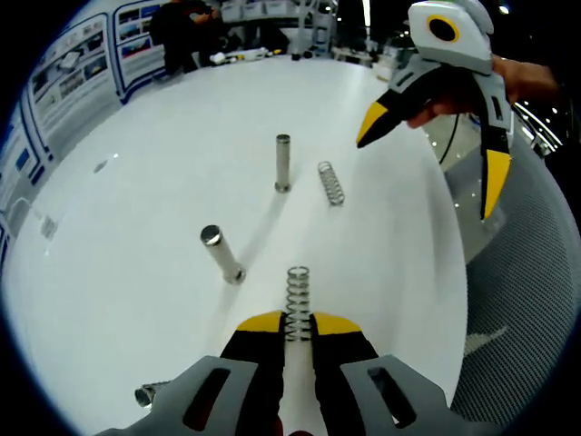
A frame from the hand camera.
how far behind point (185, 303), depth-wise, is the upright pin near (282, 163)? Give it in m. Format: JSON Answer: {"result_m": 0.042}
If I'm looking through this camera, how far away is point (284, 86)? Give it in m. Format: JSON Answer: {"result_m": 0.425}
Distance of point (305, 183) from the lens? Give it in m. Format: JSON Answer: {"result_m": 0.198}
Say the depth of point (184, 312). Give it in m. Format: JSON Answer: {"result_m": 0.116}
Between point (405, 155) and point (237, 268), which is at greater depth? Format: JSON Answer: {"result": "point (405, 155)"}
